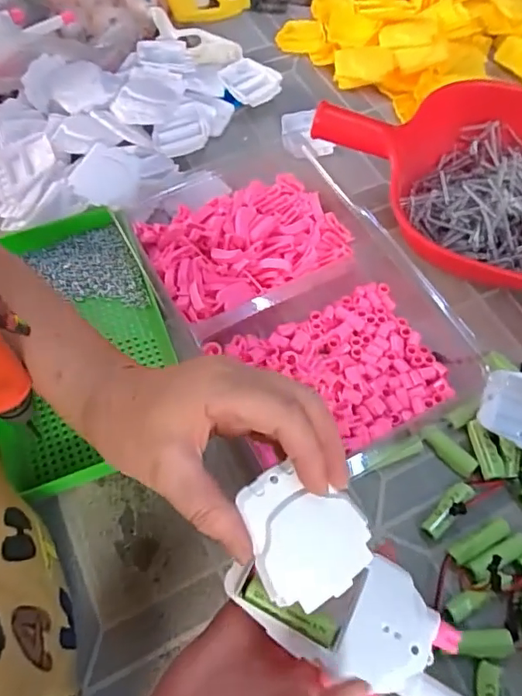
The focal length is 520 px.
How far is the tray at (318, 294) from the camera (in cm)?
48.0
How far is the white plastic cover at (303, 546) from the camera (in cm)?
26.1
